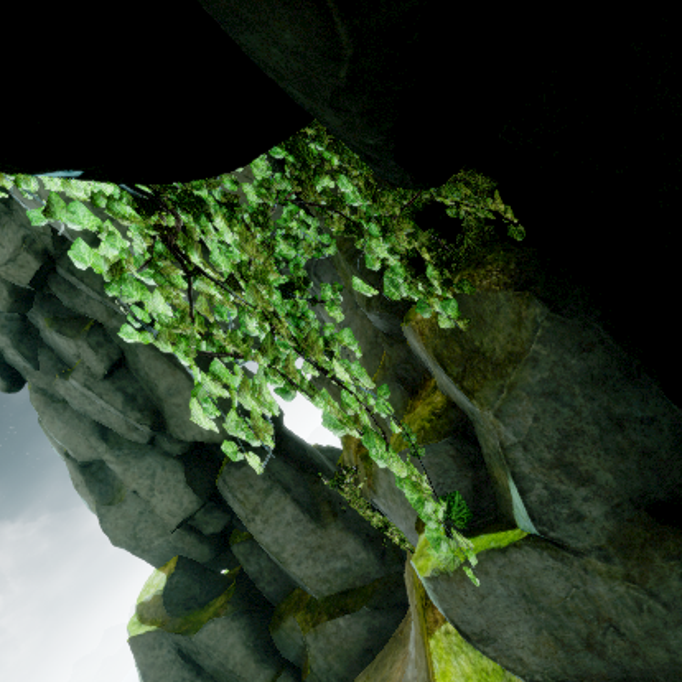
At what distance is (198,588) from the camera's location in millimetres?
17337

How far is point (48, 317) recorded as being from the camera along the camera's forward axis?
16.2 metres

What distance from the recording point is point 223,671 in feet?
51.2

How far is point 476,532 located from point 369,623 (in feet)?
33.9

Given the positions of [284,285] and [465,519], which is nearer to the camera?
[465,519]

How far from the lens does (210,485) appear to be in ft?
55.6

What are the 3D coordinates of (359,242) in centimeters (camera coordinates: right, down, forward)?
(16, -78, 429)

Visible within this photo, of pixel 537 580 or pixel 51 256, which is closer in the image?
pixel 537 580

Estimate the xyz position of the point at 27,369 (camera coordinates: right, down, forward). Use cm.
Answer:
(-1000, 97, 1746)

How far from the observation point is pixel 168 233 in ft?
9.60

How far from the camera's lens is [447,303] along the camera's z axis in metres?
4.33

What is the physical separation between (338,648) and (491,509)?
11196 millimetres

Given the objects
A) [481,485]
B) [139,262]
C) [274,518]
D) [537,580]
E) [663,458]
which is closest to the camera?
[139,262]

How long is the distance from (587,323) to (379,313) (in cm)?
289

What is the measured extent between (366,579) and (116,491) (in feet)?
28.7

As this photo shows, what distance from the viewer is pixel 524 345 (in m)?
4.21

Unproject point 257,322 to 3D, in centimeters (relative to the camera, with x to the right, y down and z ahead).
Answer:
(-48, -10, 314)

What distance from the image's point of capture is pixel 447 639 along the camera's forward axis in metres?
7.58

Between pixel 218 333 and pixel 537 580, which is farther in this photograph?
pixel 537 580

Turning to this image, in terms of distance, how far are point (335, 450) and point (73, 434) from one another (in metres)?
8.98

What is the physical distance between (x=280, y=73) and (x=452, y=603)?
497cm

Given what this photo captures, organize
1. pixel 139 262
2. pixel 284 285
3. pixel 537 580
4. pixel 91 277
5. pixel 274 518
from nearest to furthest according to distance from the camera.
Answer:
1. pixel 139 262
2. pixel 284 285
3. pixel 537 580
4. pixel 91 277
5. pixel 274 518

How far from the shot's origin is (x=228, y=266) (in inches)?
129
